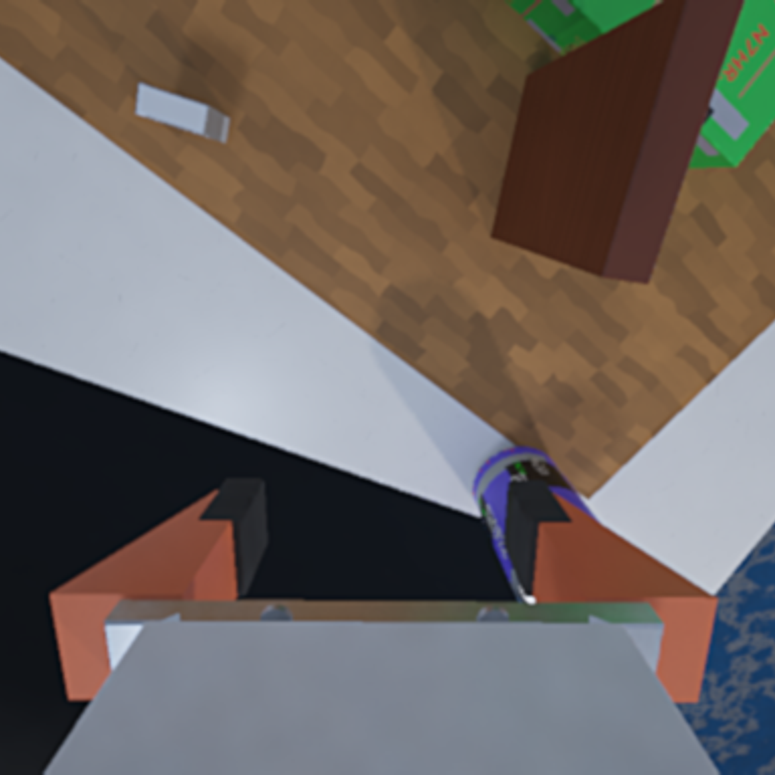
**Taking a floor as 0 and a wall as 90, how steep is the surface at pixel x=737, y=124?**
Roughly 0 degrees.

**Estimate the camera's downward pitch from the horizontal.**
Roughly 67 degrees.

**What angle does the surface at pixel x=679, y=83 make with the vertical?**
Roughly 90 degrees.

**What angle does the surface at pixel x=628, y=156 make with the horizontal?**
Roughly 89 degrees.

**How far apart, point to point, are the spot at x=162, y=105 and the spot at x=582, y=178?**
Roughly 8 inches.

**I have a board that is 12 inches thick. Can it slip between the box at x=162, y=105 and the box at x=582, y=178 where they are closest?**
No.

